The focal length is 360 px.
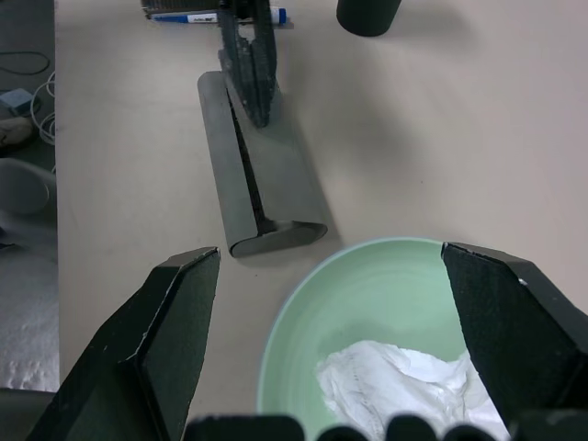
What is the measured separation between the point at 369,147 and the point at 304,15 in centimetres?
16.0

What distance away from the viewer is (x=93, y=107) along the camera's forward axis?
0.263 m

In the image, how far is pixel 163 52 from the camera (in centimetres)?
29.7

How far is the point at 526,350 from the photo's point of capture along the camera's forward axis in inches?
2.70

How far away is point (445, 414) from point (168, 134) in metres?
0.243

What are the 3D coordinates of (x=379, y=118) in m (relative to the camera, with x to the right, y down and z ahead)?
(0.073, -0.083, 0.288)

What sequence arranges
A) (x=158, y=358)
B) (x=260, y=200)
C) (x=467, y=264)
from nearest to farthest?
(x=158, y=358) < (x=467, y=264) < (x=260, y=200)

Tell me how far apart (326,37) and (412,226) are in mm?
195

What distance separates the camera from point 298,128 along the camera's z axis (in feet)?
0.888

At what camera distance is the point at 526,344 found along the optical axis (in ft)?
0.225

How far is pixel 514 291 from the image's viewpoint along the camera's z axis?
73mm

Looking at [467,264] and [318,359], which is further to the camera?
[318,359]

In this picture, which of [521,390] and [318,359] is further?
[318,359]

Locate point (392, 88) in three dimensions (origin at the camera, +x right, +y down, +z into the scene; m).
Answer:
(0.088, -0.113, 0.306)

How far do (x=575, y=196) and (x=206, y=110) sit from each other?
286 millimetres

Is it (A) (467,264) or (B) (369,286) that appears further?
(B) (369,286)

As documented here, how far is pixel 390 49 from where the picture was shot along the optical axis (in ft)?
1.077

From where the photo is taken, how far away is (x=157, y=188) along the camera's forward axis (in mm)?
237

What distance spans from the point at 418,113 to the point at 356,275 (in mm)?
160

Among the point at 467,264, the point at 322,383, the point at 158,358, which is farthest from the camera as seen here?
the point at 322,383

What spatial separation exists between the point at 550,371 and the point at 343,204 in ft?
0.616

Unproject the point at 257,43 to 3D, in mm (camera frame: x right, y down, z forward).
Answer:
(-19, -110, 222)

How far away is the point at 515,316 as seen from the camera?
0.236 ft
